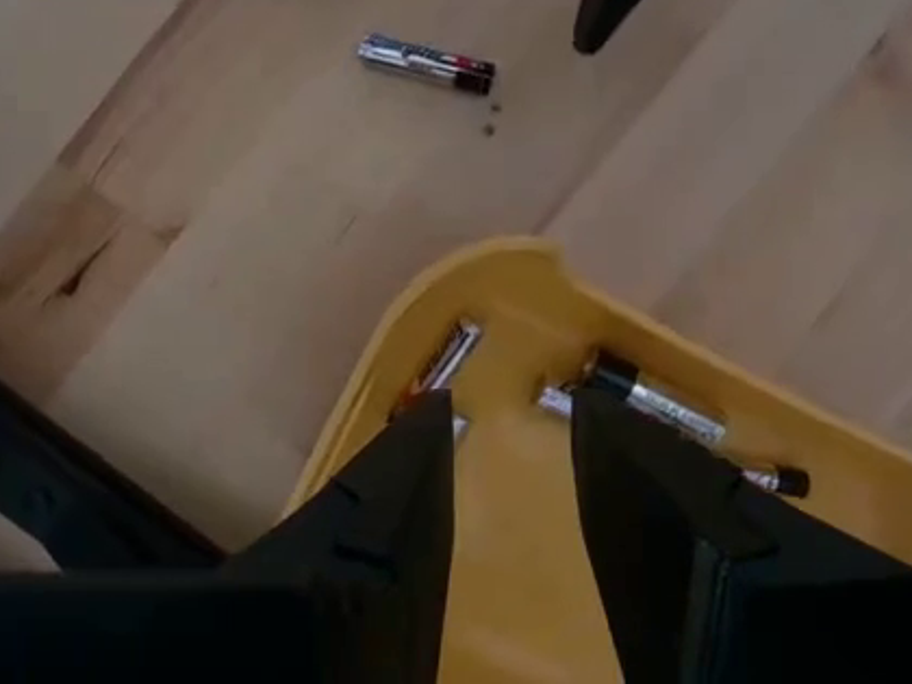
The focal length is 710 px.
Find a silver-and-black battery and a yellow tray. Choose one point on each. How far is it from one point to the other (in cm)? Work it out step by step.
Silver-and-black battery: at (465, 74), depth: about 22.6 cm
Yellow tray: at (524, 619), depth: about 24.2 cm
Difference in the image plane: about 18.4 cm
Depth difference = 24.2 - 22.6 = 1.6 cm
Distance = sqrt(difference in the image plane^2 + depth difference^2) = sqrt(18.4^2 + 1.6^2) = 18.5 cm
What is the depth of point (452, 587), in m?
0.24
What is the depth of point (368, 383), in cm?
17.1
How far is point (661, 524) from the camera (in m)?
0.07
